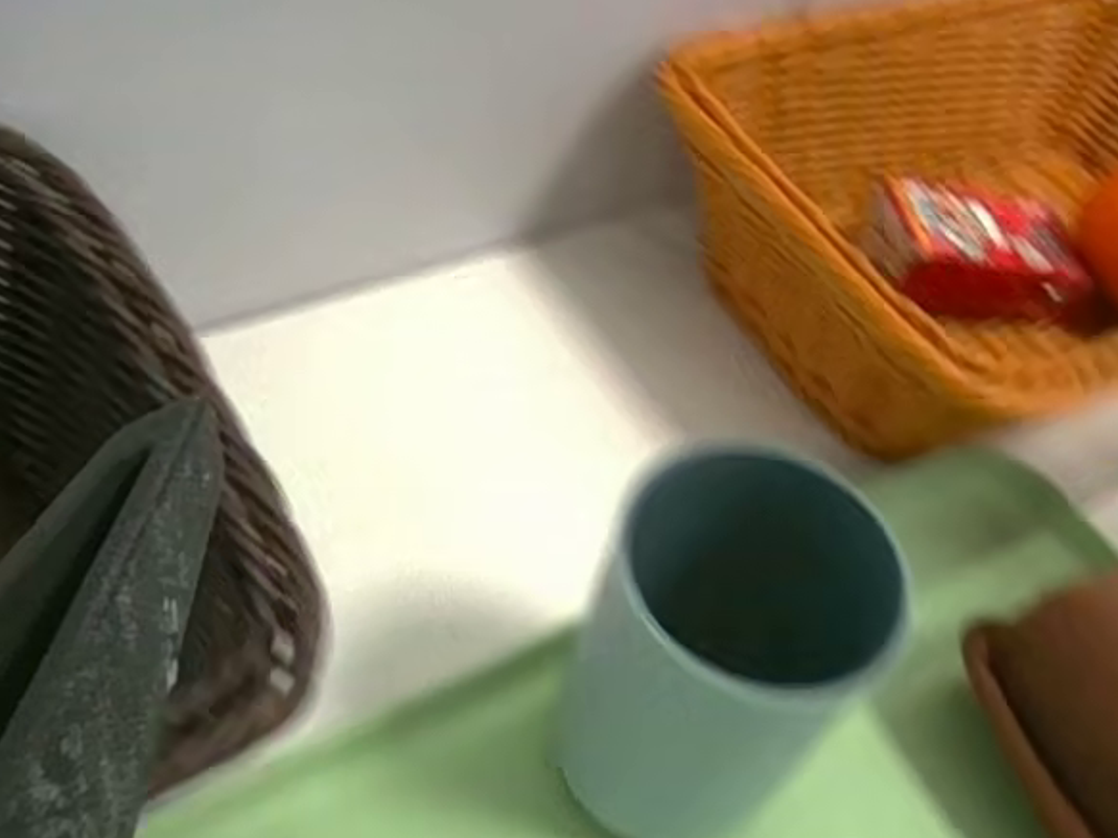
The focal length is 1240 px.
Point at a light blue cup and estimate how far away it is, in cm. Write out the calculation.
Location: (743, 631)
Edges: (570, 787), (847, 485)
Apparent span = √((847 − 570)² + (787 − 485)²) = 410 px
Real span ≈ 11.2 cm
Distance from the camera = focal length × real span ÷ apparent span = 1240 × 11.2 ÷ 410 = 33.9 cm
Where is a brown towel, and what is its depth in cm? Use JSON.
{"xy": [1084, 674], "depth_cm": 35.1}
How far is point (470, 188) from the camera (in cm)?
46.5
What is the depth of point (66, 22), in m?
0.328
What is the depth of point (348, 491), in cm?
41.4
